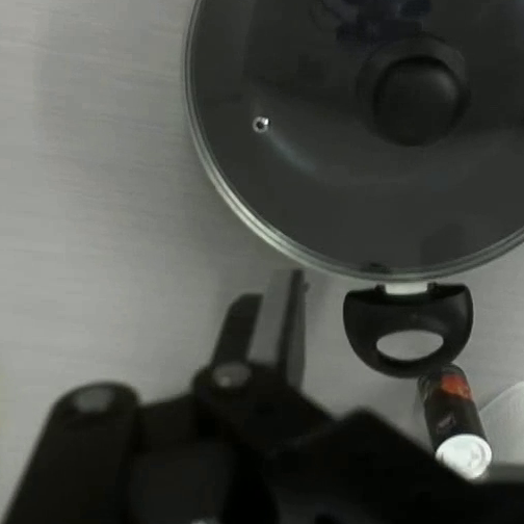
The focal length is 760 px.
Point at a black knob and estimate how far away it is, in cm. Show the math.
Position in the image: (418, 89)
Edge pixels: (372, 101), (465, 101)
Size in the image = 465 - 372 = 93 px
Physical size: about 4.9 cm
Depth = focal length * physical size / size in the image = 760 * 4.9 / 93 = 40.0 cm
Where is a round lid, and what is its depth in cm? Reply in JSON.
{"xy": [409, 46], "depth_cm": 41.7}
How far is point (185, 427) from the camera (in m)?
0.112
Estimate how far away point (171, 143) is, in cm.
55.5
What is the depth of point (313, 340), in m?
0.626
